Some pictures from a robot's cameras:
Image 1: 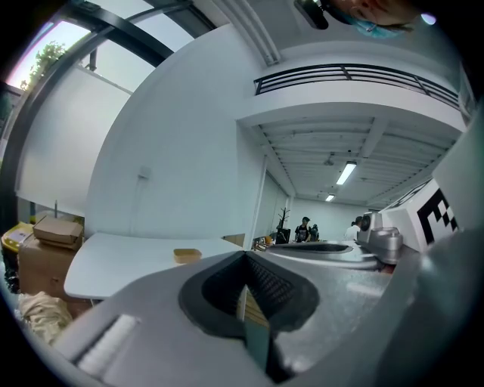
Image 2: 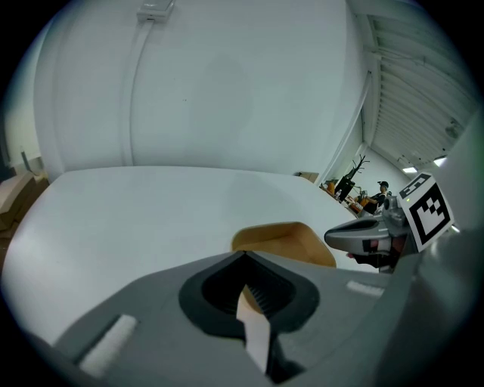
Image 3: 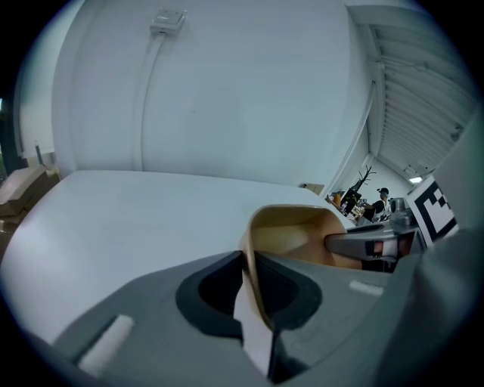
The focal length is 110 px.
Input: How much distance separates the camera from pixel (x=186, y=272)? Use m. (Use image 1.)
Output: 0.06 m.
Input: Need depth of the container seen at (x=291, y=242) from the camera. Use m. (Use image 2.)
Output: 0.21 m.
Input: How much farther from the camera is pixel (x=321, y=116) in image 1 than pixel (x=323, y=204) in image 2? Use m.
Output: 0.79 m.
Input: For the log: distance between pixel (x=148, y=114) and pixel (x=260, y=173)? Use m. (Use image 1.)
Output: 1.99 m.
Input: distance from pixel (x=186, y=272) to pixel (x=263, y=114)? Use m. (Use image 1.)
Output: 1.67 m.
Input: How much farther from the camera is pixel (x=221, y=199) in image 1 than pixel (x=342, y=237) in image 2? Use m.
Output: 1.28 m.
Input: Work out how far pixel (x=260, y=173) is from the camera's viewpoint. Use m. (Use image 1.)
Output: 2.28 m.
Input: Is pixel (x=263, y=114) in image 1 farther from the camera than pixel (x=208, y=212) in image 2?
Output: Yes.
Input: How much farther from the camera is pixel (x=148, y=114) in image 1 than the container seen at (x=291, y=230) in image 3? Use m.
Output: 0.47 m.
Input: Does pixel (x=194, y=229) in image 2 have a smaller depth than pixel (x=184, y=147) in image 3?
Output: Yes.
